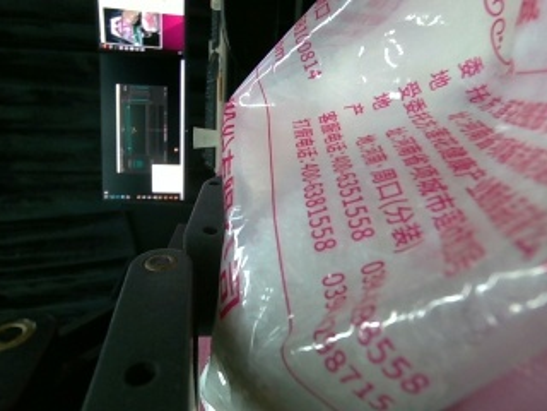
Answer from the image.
The spot at pixel (19, 185) sits 2.81 meters from the camera.
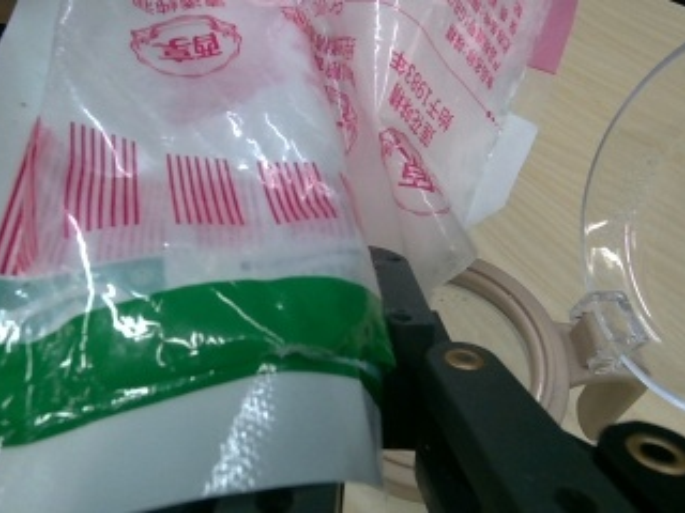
The spot at pixel (634, 39) sits 0.42 meters from the camera.
